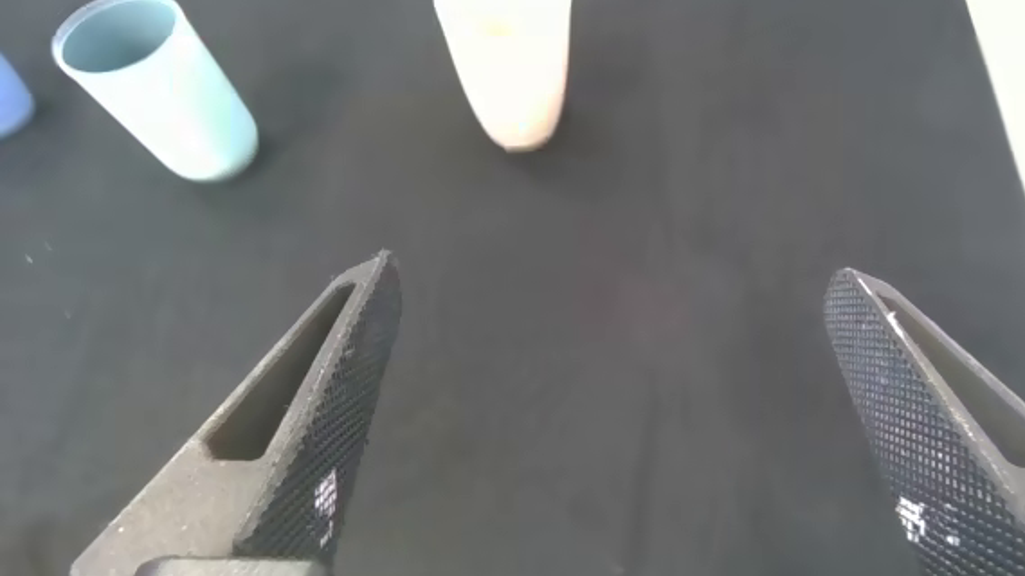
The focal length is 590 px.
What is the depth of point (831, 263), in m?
0.367
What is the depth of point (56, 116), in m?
0.444
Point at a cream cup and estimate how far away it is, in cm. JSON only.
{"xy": [508, 58], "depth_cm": 33.2}
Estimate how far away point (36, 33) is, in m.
0.483
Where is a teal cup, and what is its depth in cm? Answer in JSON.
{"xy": [161, 83], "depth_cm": 33.6}
